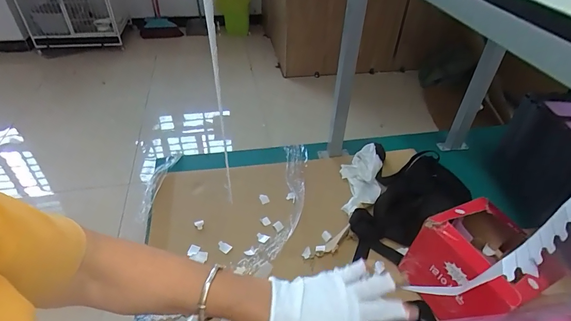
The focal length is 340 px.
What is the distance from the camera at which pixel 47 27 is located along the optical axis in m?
2.183

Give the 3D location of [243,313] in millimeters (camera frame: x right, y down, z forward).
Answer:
(-43, 158, 353)

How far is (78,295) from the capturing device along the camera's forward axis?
0.338 metres

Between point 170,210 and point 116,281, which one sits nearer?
point 116,281

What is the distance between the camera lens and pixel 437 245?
510 millimetres

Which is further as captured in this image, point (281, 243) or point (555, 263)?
point (281, 243)

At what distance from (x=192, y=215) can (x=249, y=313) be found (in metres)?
0.444

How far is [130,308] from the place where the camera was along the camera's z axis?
1.157ft

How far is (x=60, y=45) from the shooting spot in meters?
2.313

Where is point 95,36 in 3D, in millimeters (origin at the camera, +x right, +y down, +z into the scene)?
(-1333, -866, 2383)

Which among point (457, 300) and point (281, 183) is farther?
point (281, 183)

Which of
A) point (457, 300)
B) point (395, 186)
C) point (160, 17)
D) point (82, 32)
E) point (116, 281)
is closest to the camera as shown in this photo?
point (116, 281)

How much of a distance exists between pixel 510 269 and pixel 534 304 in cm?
18.6

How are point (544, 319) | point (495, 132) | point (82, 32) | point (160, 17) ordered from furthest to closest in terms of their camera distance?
point (160, 17), point (82, 32), point (495, 132), point (544, 319)

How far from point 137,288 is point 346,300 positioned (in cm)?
22.2

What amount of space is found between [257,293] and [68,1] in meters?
2.444

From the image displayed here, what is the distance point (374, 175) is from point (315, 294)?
0.437 m

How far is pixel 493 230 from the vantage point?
21.01 inches

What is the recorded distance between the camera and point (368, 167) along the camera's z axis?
2.547 ft

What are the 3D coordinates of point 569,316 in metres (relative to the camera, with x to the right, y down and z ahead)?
(0.366, 0.201, 0.438)

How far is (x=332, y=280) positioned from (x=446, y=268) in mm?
212

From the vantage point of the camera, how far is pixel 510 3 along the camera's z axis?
0.887 ft

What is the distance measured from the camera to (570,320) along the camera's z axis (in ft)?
1.420
